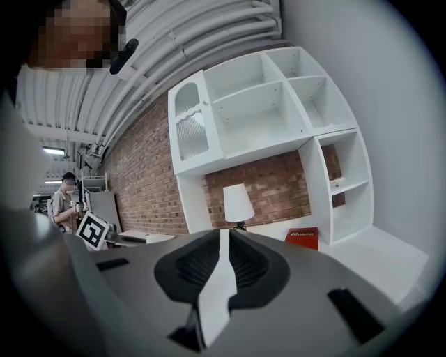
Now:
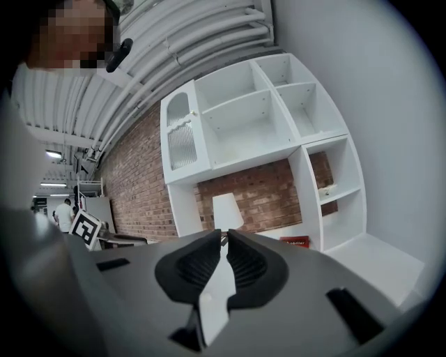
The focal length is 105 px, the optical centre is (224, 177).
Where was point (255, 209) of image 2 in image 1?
[264, 201]
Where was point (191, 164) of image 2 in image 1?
[203, 154]
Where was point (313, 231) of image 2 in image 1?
[322, 222]
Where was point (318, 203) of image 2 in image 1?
[330, 194]
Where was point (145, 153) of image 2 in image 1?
[150, 146]
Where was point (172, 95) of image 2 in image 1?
[180, 85]
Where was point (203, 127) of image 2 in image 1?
[214, 117]
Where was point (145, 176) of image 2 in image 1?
[151, 168]
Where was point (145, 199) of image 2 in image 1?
[151, 192]
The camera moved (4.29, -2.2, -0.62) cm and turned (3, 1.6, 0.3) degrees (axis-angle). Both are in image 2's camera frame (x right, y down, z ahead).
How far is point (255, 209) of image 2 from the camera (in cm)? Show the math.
In image 1: (264, 201)
Lens distortion: small
Corrected for the turn = (264, 201) rotated by (-3, -1.6, -0.3) degrees = (261, 206)
Shift in x = 261 - 255 = 6 px, too small to triangulate
Estimated depth ≈ 72.1 cm
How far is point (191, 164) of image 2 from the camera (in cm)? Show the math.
In image 1: (203, 154)
Lens distortion: small
Corrected for the turn = (203, 154) rotated by (-3, -1.6, -0.3) degrees = (200, 160)
Shift in x = 200 - 191 = 9 px, too small to triangulate
Estimated depth ≈ 50.5 cm
